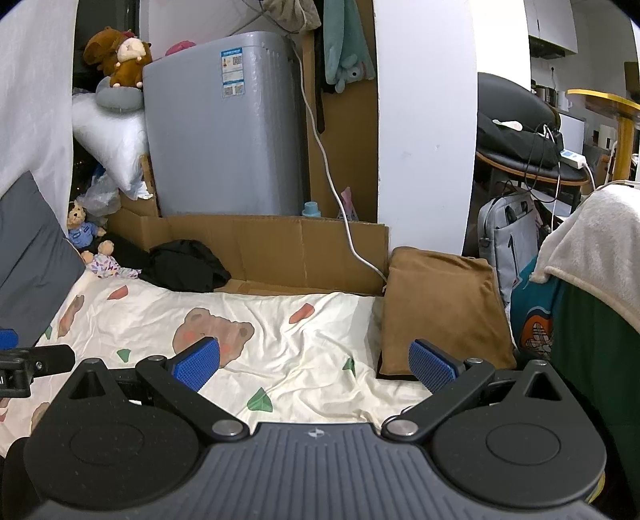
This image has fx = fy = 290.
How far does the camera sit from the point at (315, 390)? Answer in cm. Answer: 55.2 centimeters or so.
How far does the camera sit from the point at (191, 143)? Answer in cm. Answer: 81.4 centimeters or so.
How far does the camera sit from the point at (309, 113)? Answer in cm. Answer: 89.3 centimeters or so.
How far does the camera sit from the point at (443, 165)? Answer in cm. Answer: 62.4 centimeters or so.
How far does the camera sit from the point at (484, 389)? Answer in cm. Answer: 7.3 centimeters or so.
